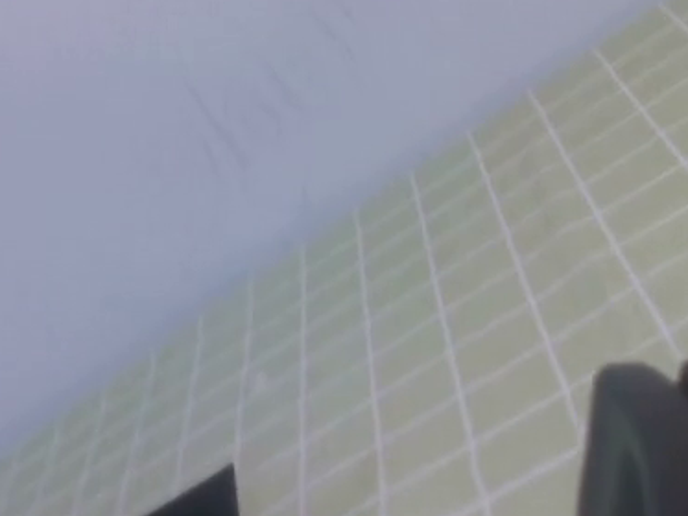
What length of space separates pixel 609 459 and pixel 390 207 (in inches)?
26.05

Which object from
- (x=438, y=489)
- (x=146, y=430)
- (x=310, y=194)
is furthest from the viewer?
(x=310, y=194)

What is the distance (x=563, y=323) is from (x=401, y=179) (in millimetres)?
281

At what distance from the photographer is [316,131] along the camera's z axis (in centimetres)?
77.4

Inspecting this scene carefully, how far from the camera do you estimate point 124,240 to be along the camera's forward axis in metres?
0.79

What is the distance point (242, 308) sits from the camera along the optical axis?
0.79 meters

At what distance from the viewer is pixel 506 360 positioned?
54.4 centimetres

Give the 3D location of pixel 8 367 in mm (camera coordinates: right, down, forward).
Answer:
(-250, 82, 813)

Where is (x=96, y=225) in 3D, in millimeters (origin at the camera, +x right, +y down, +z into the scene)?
(-176, -23, 776)

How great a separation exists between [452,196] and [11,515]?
366 millimetres

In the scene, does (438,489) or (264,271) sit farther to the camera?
(264,271)

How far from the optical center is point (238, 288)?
0.82 meters

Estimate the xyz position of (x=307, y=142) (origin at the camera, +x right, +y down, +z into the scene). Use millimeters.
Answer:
(-26, -81, 776)

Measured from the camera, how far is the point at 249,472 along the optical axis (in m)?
0.60

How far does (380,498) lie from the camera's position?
51.5 centimetres

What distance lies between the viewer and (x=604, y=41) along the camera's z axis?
78.1cm

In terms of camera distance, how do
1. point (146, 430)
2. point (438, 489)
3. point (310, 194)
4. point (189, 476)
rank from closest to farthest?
1. point (438, 489)
2. point (189, 476)
3. point (146, 430)
4. point (310, 194)

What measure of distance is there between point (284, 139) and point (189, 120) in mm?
69

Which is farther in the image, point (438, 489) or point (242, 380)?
point (242, 380)

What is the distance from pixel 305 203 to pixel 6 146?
0.21 meters

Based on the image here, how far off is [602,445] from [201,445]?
0.56 metres

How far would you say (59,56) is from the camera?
2.356 feet

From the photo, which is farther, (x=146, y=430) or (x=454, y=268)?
(x=146, y=430)
